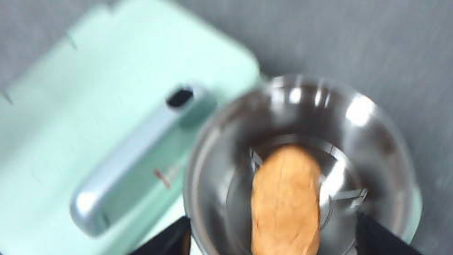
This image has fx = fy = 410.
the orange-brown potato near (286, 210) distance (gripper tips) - 151 mm
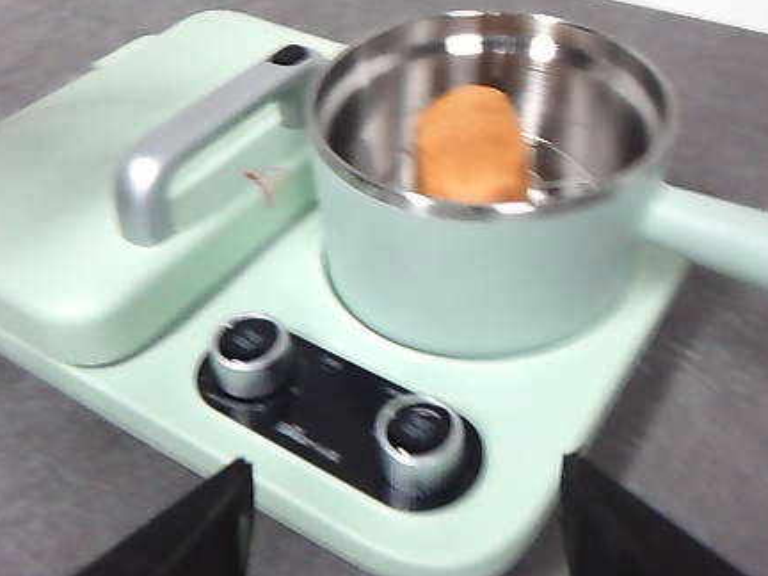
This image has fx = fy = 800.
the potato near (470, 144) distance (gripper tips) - 226 mm
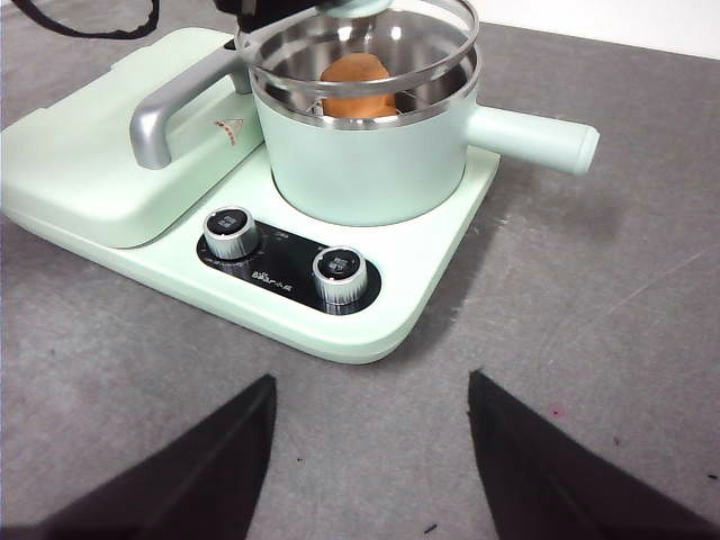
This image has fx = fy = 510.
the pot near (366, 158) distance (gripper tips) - 215 mm
